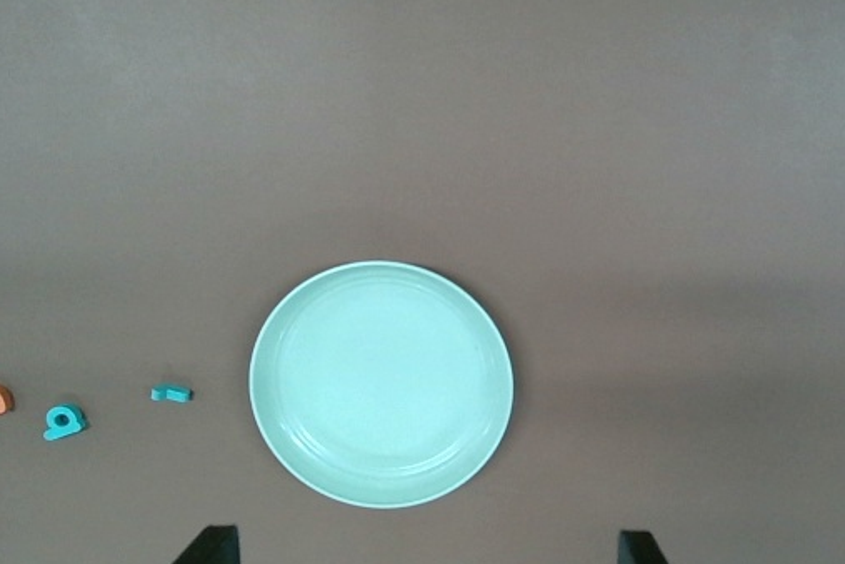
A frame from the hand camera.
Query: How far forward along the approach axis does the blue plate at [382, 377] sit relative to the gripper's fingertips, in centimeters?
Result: 34.0
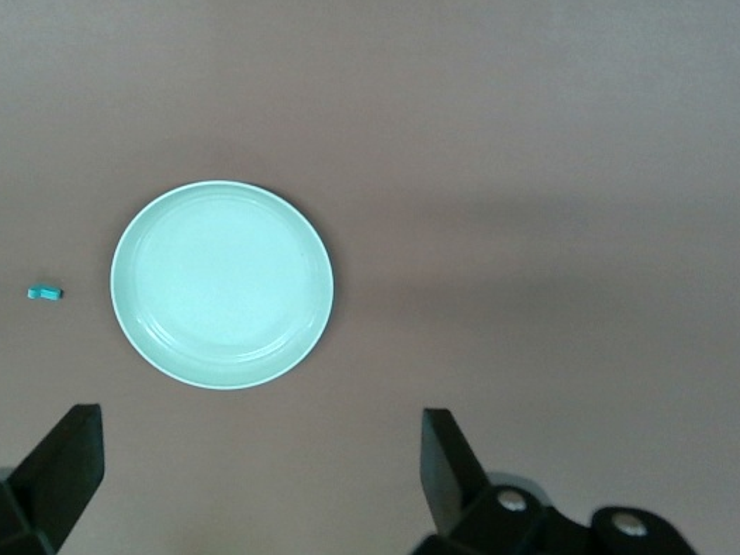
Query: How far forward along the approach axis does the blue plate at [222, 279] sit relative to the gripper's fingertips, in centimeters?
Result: 34.0
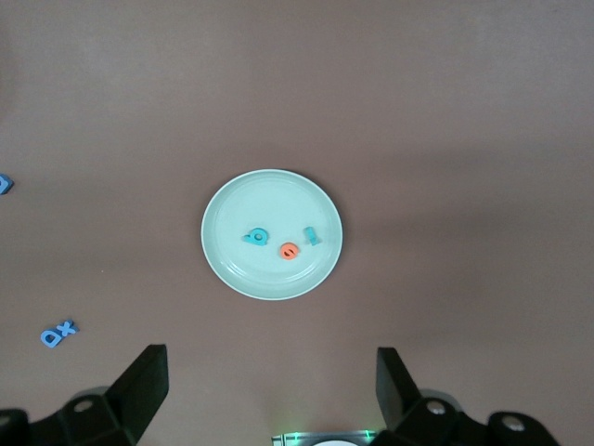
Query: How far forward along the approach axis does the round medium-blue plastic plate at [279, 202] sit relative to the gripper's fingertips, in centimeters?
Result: 35.3
